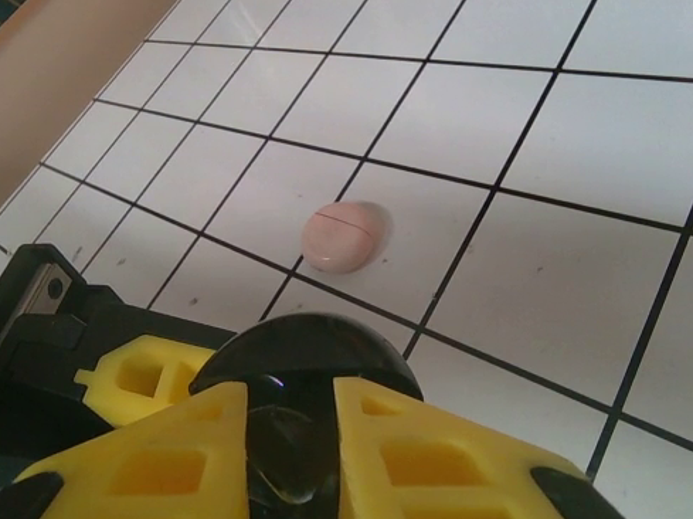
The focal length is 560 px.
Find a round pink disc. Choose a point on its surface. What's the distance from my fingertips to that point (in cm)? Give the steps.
Where the fingertips would meet: at (291, 413), depth ≈ 9.3 cm
Round pink disc: at (340, 236), depth ≈ 35.2 cm
Ahead = object depth - fingertip depth = 35.2 - 9.3 = 25.9 cm
Right of the fingertips ≈ 3.7 cm
Down from the fingertips ≈ -1.6 cm
Distance = √(ahead² + right² + down²) = √(25.9² + 3.7² + (-1.6)²) = 26.2 cm
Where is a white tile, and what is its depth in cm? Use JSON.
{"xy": [551, 292], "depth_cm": 29.0}
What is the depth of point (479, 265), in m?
0.318
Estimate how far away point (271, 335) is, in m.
0.110
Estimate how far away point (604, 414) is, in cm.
24.8
